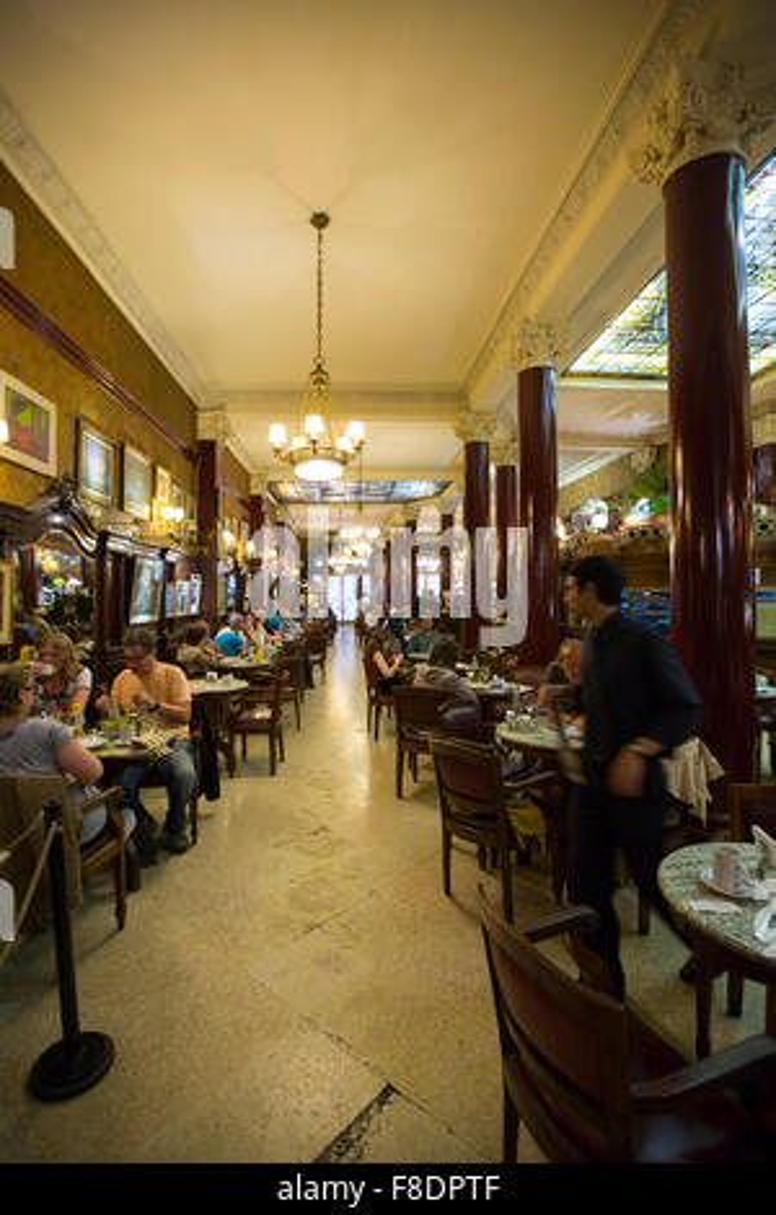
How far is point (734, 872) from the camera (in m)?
1.471
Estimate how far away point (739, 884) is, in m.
1.458
